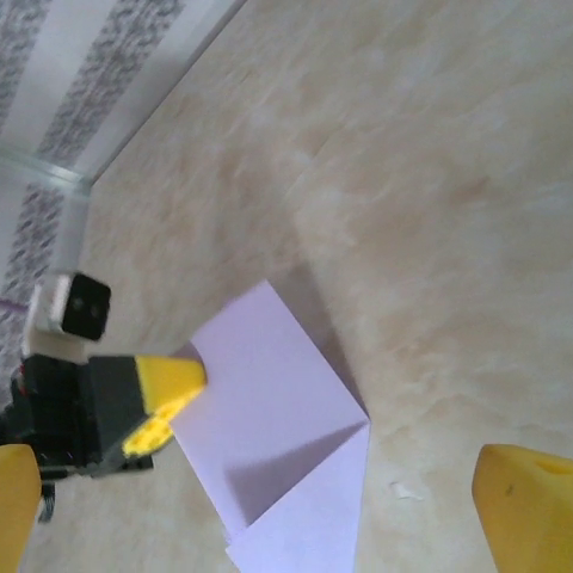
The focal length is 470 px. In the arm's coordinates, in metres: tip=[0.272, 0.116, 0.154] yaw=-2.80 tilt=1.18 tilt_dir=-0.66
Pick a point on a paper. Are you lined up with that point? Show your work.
Paper: pixel (273, 436)
Where the gripper would land if lowered vertically: (566, 486)
Error right in the image ≈ -0.120 m
Error up in the image ≈ 0.030 m
Image right, in the arm's axes = (cos(yaw), sin(yaw)) = (cos(-2.80), sin(-2.80)) = (-0.942, -0.335)
Image up, in the arm's axes = (-sin(yaw), cos(yaw)) = (0.335, -0.942)
Move = error right × image right + error up × image up = -0.120 × (-0.942, -0.335) + 0.030 × (0.335, -0.942) = (0.123, 0.012) m
Target = tip + move = (0.272, 0.116) + (0.123, 0.012) = (0.395, 0.128) m
Distance to move = √(0.123² + 0.012²) = 0.124 m
Lined up (within 0.02 m)? 0.124 ≥ 0.02, so no
